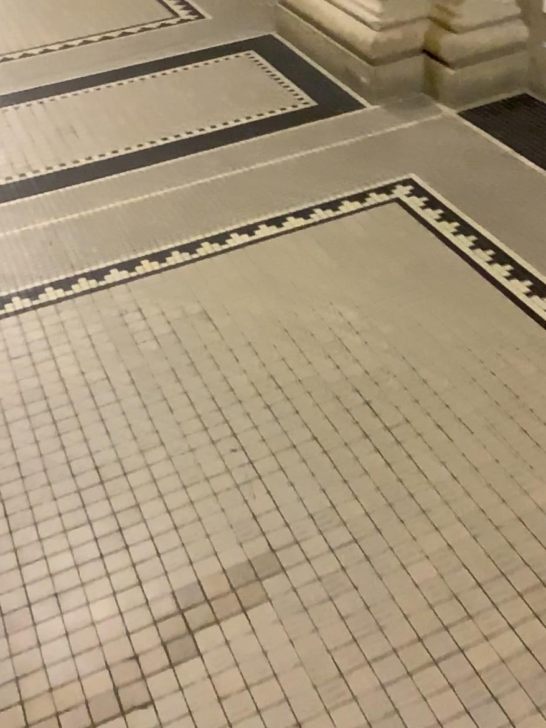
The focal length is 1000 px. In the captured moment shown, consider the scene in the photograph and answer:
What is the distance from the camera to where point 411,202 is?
8.43ft

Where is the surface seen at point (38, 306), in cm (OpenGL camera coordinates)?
(-55, 14, -237)

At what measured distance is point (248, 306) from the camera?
7.48 feet

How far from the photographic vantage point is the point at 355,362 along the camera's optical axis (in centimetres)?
207

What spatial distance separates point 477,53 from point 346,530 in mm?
1829

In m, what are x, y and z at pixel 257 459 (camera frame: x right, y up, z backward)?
(-0.03, -0.18, -1.86)

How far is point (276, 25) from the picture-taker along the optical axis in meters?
3.80

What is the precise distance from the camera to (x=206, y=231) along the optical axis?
258cm

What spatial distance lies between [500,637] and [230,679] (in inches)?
15.9

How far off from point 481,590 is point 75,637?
0.64 m

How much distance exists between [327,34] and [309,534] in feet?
7.14

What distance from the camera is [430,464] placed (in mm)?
1801

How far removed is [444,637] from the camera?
4.92ft

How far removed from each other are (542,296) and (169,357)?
827 millimetres

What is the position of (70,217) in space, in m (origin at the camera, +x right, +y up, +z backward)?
(-0.55, 0.40, -2.72)

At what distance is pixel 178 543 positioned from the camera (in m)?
1.72

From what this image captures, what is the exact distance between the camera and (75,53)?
3.80 meters
